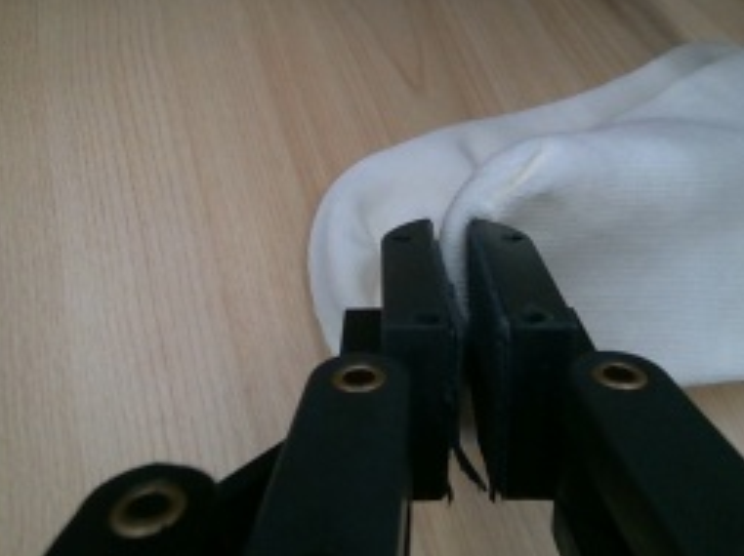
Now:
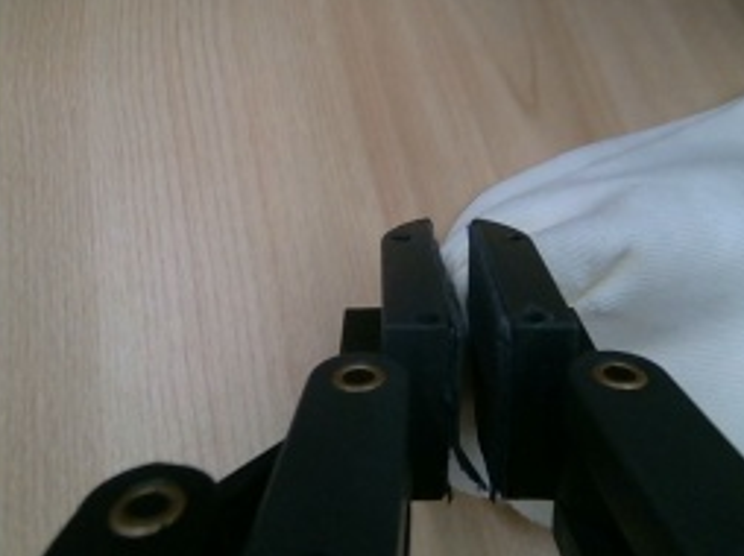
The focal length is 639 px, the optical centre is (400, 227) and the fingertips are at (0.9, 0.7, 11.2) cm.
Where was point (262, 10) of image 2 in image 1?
[190, 24]
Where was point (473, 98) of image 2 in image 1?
[370, 82]
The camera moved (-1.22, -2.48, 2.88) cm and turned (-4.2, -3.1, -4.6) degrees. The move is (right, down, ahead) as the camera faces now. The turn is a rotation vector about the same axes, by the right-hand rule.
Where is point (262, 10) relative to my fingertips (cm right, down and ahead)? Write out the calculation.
In image 1: (190, 24)
Lens distortion: small
Corrected for the turn = (190, 24) rotated by (4.2, 3.1, 4.6) degrees = (241, -40)
Disparity in y = -40 - 10 = -50 px
Pixels from centre = -40 - 227 = -267 px
Depth = (focal length · move down - pixels from centre · move ahead) / disparity = (639 · (-2.48) - (-267) · 2.88) / (-50) = (-1584.72 - (-768.96)) / (-50) = -815.76 / (-50) = 16.3 cm
Right of the camera = (x - centre x) · depth / focal length = (262 - 400) · 16.3 / 639 = -3.5 cm
Down from the camera = (y - centre y) · depth / focal length = (10 - 227) · 16.3 / 639 = -5.5 cm
Offset = (right, down, depth) - fingertips = (-3.5, -5.5, 16.3) - (0.9, 0.7, 11.2) = (-4.4, -6.2, 5.1) cm
Between the fingers? no
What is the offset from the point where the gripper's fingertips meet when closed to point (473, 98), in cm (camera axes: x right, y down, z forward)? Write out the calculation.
In image 1: (370, 82)
Lens distortion: small
Corrected for the turn = (370, 82) rotated by (4.2, 3.1, 4.6) degrees = (418, 31)
Disparity in y = 31 - 98 = -67 px
Pixels from centre = 31 - 227 = -196 px
Depth = (focal length · move down - pixels from centre · move ahead) / disparity = (639 · (-2.48) - (-196) · 2.88) / (-67) = (-1584.72 - (-564.48)) / (-67) = -1020.24 / (-67) = 15.2 cm
Right of the camera = (x - centre x) · depth / focal length = (473 - 400) · 15.2 / 639 = 1.7 cm
Down from the camera = (y - centre y) · depth / focal length = (98 - 227) · 15.2 / 639 = -3.1 cm
Offset = (right, down, depth) - fingertips = (1.7, -3.1, 15.2) - (0.9, 0.7, 11.2) = (0.8, -3.8, 4.0) cm
Between the fingers? no
